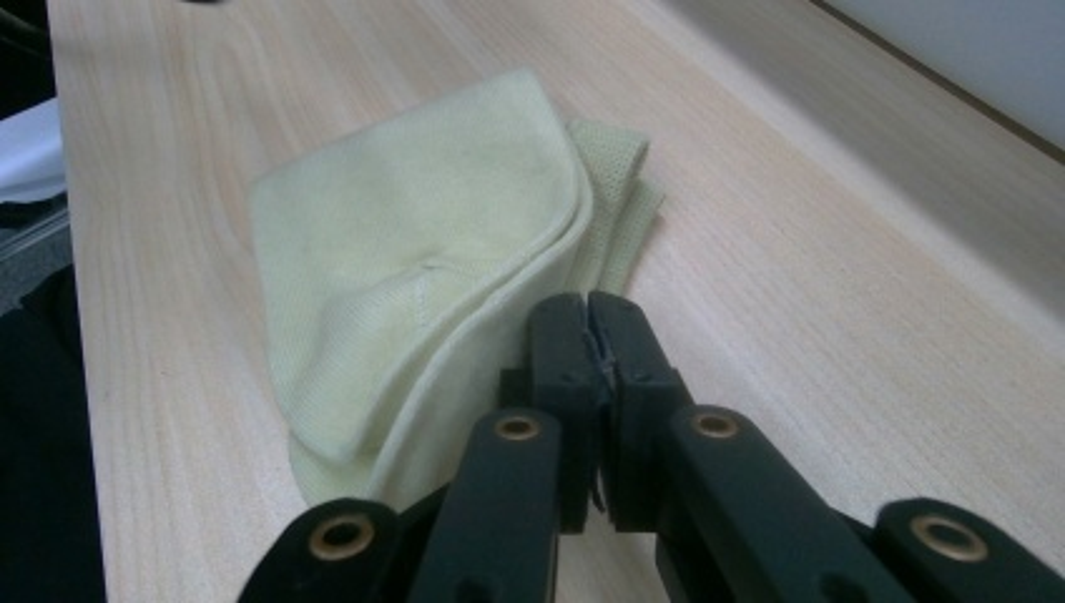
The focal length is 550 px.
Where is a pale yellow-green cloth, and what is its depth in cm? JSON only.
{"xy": [470, 209], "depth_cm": 11.7}
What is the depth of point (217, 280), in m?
0.16
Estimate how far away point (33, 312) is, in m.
0.28
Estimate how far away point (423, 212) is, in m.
0.12
